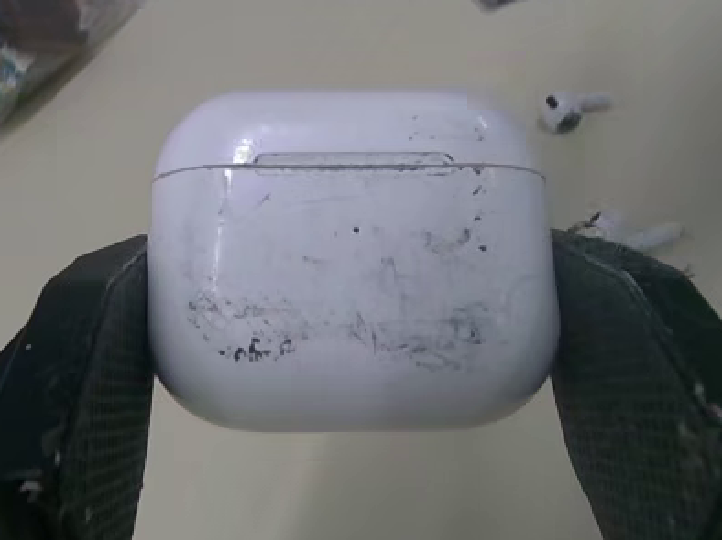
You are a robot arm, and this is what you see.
<question>Identify the one closer to the camera: the lid or the earbud at x=561, y=110.</question>
<answer>lid</answer>
<question>Longest visible extent of the lid, in centimeters? Digits only.</question>
<answer>4.5</answer>
